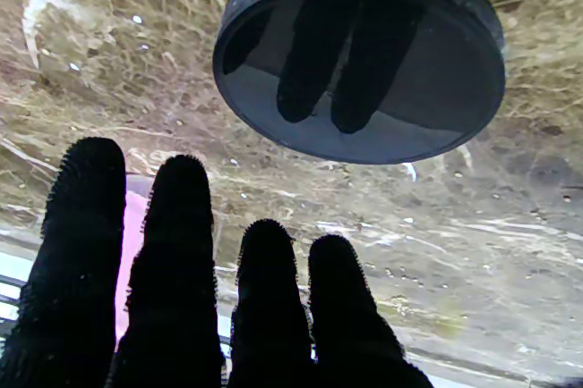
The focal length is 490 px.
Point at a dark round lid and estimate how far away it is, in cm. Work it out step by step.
Pixel: (357, 55)
Edge pixels: (214, 53), (501, 53)
Apparent size = 501 − 214 = 287 px
Physical size ≈ 8.2 cm
Depth = focal length × physical size / apparent size = 490 × 8.2 / 287 = 14.0 cm
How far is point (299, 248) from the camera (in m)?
0.303
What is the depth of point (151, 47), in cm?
17.5
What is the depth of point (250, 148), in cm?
21.6
